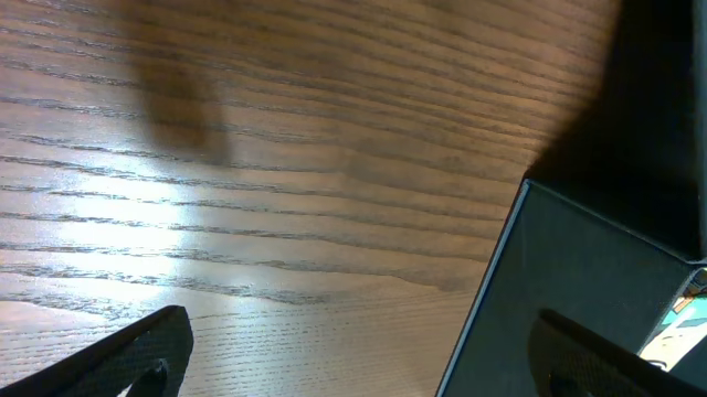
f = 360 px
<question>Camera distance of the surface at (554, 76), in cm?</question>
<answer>16.7 cm</answer>
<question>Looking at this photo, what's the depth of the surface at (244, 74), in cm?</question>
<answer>12.4 cm</answer>
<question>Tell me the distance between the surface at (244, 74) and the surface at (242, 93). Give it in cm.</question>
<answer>0.6 cm</answer>
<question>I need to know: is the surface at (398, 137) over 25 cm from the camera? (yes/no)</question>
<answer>No</answer>
